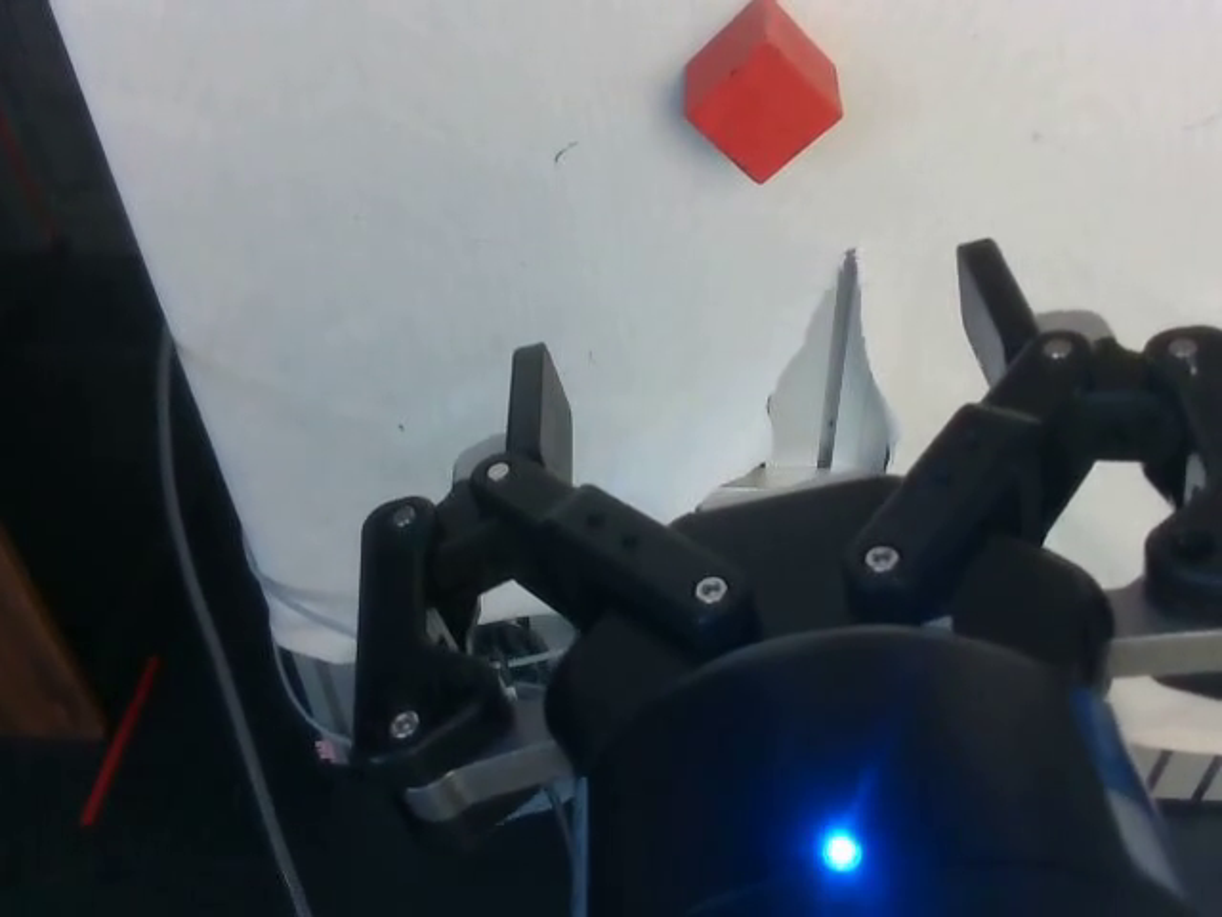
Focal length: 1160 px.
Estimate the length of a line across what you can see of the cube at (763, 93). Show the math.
True span ≈ 6.9 cm
Edge pixels: (711, 38), (811, 144)
Apparent span = √((811 − 711)² + (144 − 38)²) = 146 px
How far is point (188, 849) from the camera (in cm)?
96.7
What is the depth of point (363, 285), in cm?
64.3
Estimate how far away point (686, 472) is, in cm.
71.7
